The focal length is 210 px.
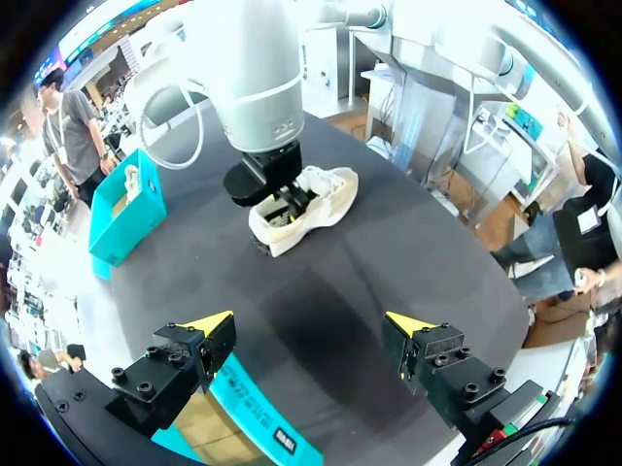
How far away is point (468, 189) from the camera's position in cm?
143.2

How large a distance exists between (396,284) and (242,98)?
1.388ft

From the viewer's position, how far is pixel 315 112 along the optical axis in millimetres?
1876

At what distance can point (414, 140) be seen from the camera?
0.701 metres

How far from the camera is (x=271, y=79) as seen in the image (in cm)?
13.4

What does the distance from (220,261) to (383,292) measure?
38.0 cm

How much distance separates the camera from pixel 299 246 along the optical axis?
464 mm

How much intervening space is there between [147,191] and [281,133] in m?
0.518

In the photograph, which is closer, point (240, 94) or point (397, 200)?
point (240, 94)

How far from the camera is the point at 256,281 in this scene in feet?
1.427

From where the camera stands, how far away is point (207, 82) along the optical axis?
128mm

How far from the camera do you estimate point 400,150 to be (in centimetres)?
80.4

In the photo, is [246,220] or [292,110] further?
[246,220]

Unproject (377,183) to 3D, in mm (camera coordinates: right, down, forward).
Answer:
(188, -150, 530)

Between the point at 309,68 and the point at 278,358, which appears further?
the point at 309,68

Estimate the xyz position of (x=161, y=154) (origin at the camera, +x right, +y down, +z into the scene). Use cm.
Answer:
(-68.7, -38.7, 72.1)

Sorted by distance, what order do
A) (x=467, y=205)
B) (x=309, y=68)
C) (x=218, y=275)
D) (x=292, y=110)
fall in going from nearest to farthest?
(x=292, y=110), (x=218, y=275), (x=467, y=205), (x=309, y=68)

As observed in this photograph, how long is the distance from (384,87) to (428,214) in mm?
1004

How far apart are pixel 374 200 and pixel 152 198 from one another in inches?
25.08

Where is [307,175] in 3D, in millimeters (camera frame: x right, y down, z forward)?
(-3, -135, 430)

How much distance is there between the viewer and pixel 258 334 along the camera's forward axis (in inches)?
15.06

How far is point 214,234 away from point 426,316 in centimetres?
54.5

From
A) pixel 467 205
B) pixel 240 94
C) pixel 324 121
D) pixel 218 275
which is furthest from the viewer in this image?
pixel 467 205
